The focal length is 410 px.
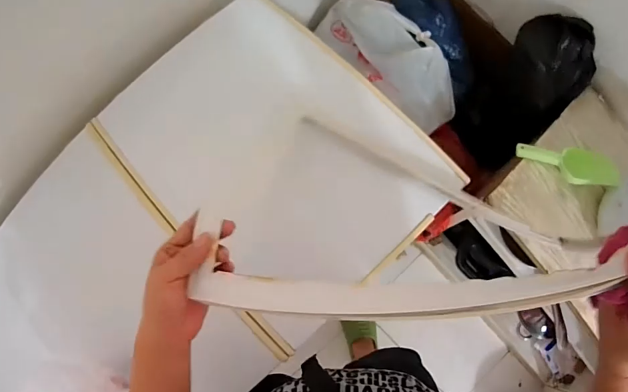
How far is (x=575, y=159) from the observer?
0.705 metres

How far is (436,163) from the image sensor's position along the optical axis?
1.979ft

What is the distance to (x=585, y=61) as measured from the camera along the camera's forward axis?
0.701m

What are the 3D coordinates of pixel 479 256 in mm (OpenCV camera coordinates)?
(485, 173, 1131)

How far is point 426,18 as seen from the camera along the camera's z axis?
93.1 centimetres

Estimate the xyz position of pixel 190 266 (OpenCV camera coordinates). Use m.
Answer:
(-0.117, 0.065, 0.373)

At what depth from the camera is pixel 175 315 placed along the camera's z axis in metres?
0.366

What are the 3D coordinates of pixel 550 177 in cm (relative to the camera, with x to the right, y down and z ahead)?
(48.0, -4.7, 73.8)

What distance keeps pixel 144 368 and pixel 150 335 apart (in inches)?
1.35

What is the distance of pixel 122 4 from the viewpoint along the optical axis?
2.019 feet

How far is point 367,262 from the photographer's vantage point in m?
0.596

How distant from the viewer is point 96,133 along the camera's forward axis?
0.632m

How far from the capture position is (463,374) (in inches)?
47.35
